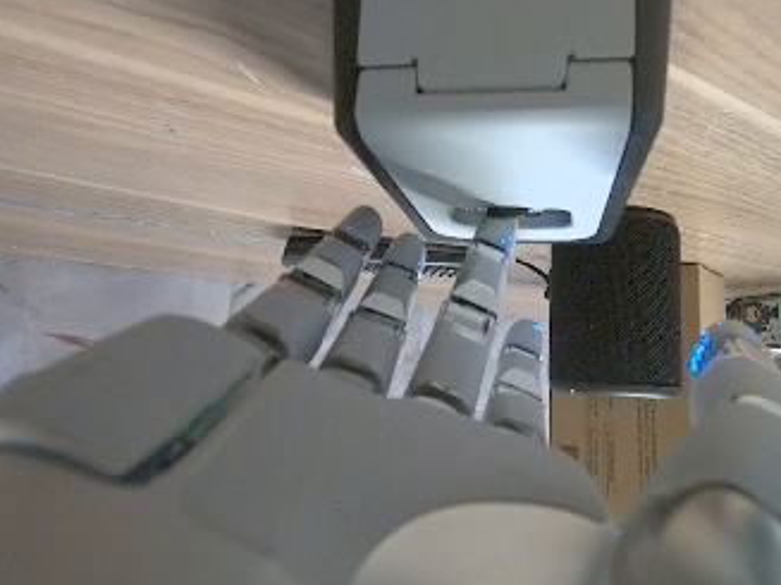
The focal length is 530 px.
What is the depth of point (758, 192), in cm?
28.0
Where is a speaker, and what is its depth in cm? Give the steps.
Pixel: (617, 275)
Edges: (550, 302), (679, 302)
Span in the image = 679 − 550 = 129 px
Actual span ≈ 7.5 cm
Distance from the camera = focal length × actual span / span in the image = 530 × 7.5 / 129 = 30.8 cm
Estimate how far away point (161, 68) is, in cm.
19.1
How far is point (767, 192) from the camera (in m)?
0.279
